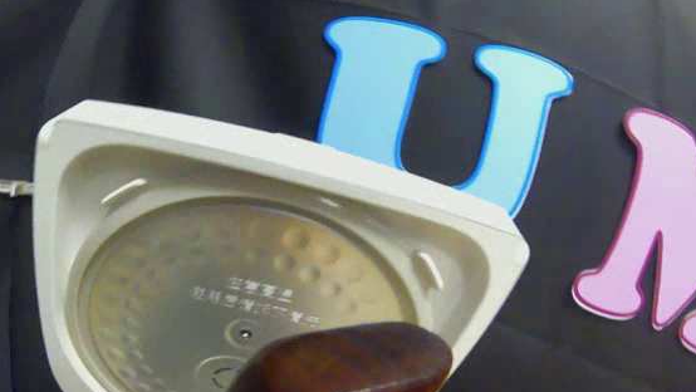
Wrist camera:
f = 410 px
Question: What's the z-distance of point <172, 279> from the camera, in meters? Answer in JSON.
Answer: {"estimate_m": 0.175}

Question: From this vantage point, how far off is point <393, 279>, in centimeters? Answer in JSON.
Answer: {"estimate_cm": 18.9}

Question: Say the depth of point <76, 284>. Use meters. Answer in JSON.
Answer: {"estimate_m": 0.164}

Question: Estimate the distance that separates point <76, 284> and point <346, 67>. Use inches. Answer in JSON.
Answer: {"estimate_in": 18.4}

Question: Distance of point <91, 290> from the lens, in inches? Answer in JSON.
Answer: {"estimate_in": 6.7}

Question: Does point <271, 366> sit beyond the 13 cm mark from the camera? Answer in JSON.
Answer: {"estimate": false}

